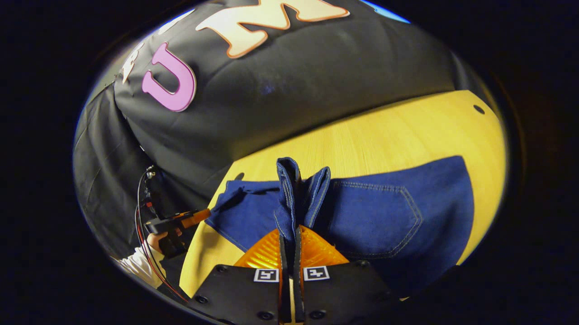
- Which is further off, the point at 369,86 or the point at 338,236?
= point at 369,86
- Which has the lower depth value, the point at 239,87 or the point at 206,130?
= point at 239,87
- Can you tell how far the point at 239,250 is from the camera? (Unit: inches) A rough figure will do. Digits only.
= 10
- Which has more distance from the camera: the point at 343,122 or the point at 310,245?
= point at 343,122
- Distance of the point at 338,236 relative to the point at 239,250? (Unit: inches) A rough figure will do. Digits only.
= 9
